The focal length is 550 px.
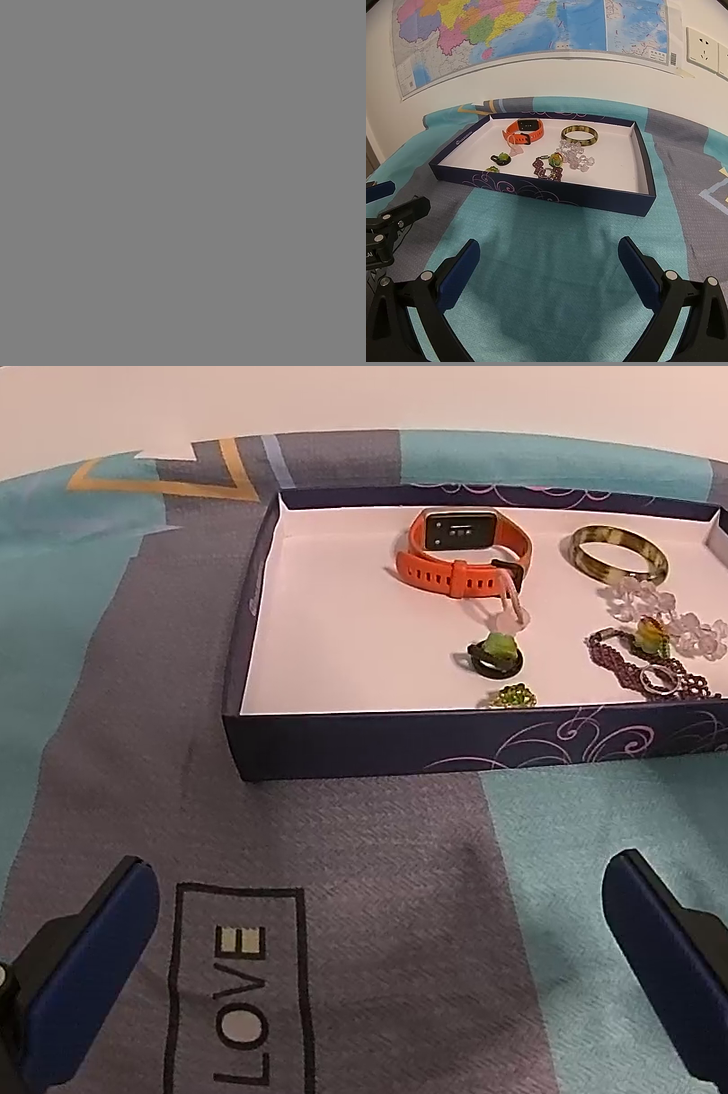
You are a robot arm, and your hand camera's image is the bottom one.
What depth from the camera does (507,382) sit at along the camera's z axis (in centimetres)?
31.9

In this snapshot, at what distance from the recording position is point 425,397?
0.328m

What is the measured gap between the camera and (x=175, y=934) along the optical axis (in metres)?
0.149

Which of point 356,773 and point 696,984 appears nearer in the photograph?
point 696,984

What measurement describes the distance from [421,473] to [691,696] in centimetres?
23.4

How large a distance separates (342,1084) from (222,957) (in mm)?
50

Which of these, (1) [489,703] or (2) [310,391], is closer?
(1) [489,703]

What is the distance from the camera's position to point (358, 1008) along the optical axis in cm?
13.6

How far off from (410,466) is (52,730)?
0.910 ft

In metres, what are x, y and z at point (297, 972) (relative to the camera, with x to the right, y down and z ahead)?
(-0.019, 0.068, 0.143)

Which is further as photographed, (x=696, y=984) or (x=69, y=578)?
(x=69, y=578)

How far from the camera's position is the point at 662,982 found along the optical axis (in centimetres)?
8.0

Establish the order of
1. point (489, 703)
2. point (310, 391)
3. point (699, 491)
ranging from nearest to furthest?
point (489, 703)
point (310, 391)
point (699, 491)

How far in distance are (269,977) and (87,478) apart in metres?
0.357

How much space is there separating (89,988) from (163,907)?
3.21 inches

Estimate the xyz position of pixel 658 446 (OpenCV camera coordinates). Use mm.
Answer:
(230, -219, 345)

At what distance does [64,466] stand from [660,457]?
45.3 centimetres

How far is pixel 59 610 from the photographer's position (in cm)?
27.0

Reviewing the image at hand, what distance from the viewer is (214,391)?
31.8cm

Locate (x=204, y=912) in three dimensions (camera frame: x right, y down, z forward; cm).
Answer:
(-4.8, 5.5, 15.5)

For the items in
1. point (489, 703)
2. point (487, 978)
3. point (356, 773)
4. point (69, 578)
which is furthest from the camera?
point (69, 578)

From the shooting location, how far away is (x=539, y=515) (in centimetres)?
30.6

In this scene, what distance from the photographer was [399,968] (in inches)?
5.68
